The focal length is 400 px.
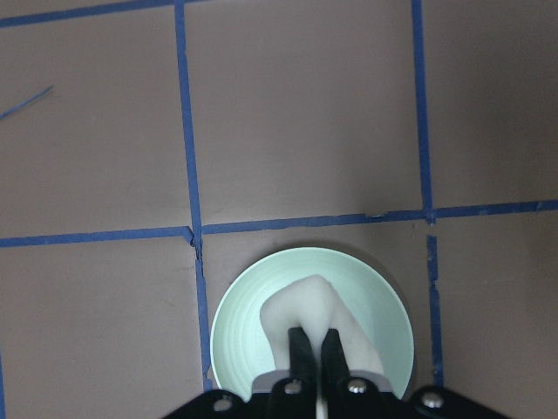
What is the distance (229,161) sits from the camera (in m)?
0.427

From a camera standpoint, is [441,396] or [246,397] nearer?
[441,396]

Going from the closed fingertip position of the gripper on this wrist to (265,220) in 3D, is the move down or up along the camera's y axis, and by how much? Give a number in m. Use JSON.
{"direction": "up", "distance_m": 0.048}

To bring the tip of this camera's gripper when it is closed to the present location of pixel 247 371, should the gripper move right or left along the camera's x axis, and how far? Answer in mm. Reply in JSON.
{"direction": "left", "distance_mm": 48}

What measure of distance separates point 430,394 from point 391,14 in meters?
0.394

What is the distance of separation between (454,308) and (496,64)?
248 millimetres

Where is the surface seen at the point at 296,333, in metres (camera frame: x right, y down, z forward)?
(0.006, 0.047, 0.154)

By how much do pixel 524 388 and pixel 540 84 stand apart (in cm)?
30.5

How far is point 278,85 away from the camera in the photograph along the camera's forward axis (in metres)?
0.419

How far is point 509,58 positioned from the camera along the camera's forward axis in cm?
39.9

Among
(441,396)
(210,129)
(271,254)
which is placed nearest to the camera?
(441,396)

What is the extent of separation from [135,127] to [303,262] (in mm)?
229

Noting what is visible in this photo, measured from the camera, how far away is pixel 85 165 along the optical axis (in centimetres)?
44.0

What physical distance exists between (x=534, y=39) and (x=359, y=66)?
0.564 ft

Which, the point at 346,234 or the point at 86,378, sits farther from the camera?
the point at 86,378

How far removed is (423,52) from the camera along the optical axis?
0.406 m

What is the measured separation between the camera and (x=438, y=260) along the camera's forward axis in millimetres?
412

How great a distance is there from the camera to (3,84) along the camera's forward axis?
44.5 cm

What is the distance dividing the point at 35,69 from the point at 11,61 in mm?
29

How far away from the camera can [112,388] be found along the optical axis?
0.447m

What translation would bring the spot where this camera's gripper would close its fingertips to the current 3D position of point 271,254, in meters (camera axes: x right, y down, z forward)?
(-0.022, -0.015, 0.238)

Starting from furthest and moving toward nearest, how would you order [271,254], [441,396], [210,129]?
[210,129]
[271,254]
[441,396]

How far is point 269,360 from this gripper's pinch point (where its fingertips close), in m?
0.283

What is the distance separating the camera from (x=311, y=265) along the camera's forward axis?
41.4 cm

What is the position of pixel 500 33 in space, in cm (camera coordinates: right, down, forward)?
(21.6, -17.5, 39.8)

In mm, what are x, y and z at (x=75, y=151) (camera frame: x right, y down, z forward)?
(-225, -65, 441)

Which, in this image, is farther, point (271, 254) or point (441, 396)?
point (271, 254)
